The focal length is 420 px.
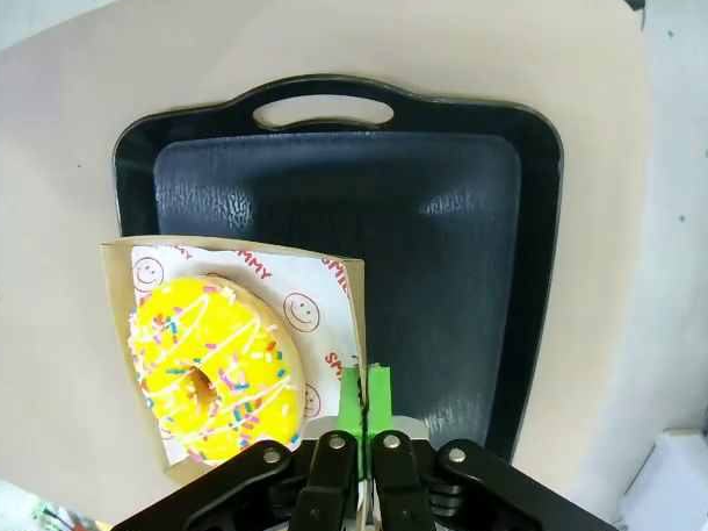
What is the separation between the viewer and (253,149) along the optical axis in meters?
0.262

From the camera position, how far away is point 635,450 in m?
1.312

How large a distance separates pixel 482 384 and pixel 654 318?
1188 millimetres

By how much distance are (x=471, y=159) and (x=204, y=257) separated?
173 mm

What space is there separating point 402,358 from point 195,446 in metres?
0.165

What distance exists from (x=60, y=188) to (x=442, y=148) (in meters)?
0.301

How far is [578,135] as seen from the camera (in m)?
0.243

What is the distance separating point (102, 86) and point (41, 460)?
1.604 ft

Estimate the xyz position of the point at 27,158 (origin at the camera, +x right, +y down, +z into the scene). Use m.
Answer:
(-0.285, -0.096, 0.281)

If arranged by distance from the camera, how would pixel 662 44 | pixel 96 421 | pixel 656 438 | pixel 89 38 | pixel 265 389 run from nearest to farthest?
pixel 265 389, pixel 89 38, pixel 96 421, pixel 662 44, pixel 656 438

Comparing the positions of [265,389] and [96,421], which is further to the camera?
[96,421]

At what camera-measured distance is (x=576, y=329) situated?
286 millimetres

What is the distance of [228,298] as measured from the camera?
0.504ft

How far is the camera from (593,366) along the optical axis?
0.295 meters

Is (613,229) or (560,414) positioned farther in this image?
(560,414)

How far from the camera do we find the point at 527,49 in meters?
0.230

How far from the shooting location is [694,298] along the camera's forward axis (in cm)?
106.6

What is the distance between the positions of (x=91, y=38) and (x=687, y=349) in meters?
1.715

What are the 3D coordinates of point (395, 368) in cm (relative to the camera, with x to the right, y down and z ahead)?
(3.0, 7.6, 30.3)

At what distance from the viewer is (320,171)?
263 millimetres

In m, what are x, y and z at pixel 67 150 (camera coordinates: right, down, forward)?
(-0.231, -0.095, 0.276)

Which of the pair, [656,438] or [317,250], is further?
[656,438]

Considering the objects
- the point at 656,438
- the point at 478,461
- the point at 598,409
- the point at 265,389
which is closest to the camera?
the point at 478,461
